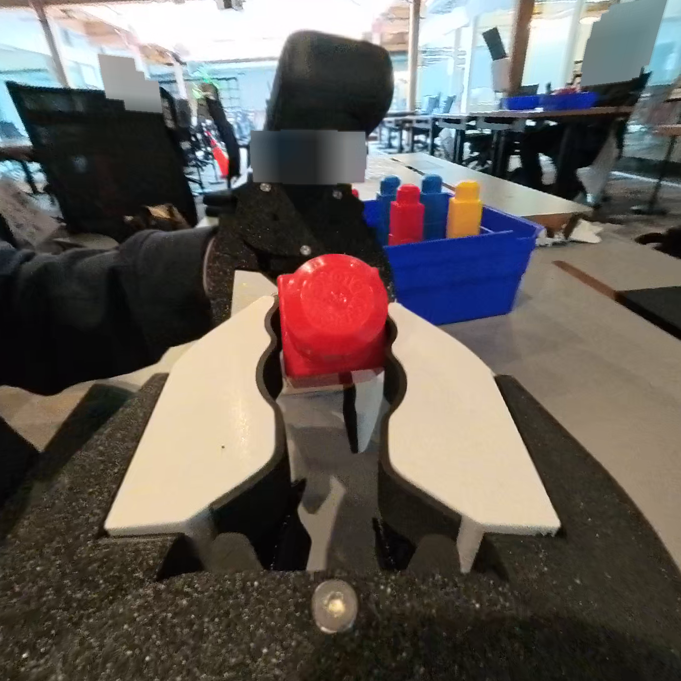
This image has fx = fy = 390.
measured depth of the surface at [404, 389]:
90 mm
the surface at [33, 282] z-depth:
296 mm
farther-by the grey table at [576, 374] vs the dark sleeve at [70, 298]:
59 mm
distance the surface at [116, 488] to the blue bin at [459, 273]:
389 mm
